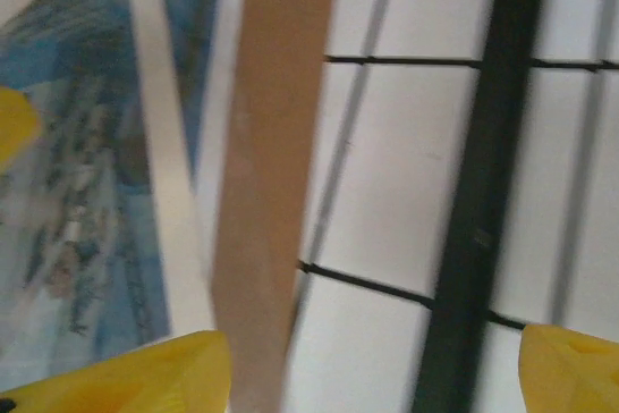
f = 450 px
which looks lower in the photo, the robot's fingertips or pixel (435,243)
the robot's fingertips
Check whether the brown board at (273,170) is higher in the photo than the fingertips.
yes
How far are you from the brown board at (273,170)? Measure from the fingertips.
14 centimeters
